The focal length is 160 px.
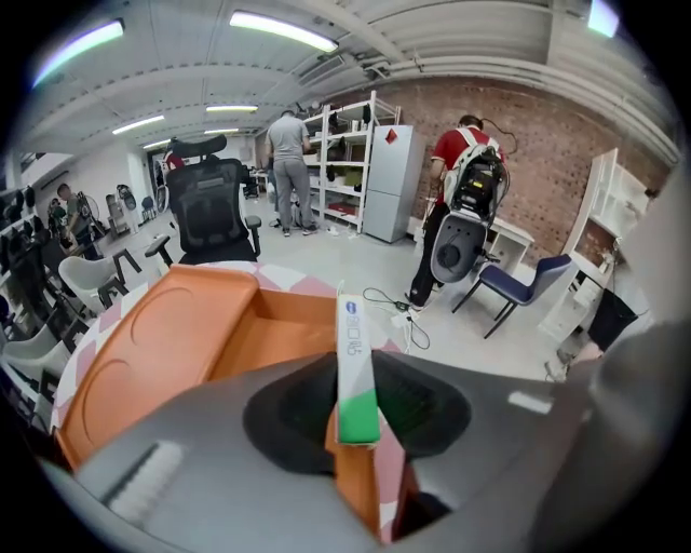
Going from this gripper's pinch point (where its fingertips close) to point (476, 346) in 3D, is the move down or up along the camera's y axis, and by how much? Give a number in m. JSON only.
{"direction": "down", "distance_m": 0.481}

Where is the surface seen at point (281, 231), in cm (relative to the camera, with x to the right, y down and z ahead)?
(-102.9, -65.1, 234.2)

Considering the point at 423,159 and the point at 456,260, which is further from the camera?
the point at 423,159

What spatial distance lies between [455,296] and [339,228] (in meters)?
1.916

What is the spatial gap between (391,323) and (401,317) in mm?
90

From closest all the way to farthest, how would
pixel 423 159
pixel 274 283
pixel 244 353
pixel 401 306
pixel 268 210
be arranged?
pixel 244 353 → pixel 274 283 → pixel 401 306 → pixel 423 159 → pixel 268 210

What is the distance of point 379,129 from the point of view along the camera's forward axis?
1.612 m

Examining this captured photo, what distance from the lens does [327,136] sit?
2.189m

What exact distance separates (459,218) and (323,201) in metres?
2.492

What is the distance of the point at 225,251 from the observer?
2.894ft

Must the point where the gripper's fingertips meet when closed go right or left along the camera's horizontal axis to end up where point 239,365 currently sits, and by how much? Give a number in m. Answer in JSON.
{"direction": "left", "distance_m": 0.125}

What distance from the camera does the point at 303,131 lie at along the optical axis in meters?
1.546

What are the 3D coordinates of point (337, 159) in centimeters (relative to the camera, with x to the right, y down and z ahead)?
(-19.9, -204.5, 254.1)

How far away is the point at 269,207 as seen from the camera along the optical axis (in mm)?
3558

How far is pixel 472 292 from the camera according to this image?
1055 millimetres

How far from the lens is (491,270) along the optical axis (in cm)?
104.3

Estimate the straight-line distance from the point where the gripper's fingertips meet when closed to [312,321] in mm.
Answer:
108

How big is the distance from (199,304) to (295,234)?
7.574ft

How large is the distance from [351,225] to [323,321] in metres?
2.705

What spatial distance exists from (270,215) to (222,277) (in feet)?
11.316

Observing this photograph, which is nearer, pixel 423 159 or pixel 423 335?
pixel 423 335

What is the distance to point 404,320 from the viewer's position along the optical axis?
112.0 centimetres

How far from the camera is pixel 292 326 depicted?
0.658ft

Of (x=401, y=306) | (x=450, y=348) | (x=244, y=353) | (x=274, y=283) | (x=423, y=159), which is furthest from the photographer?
(x=423, y=159)

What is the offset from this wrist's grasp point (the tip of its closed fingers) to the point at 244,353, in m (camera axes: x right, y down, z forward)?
(-0.125, 0.036, 0.044)

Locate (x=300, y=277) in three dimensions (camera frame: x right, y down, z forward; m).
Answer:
(-0.090, 0.005, 0.298)

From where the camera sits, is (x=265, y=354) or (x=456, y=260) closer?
(x=265, y=354)
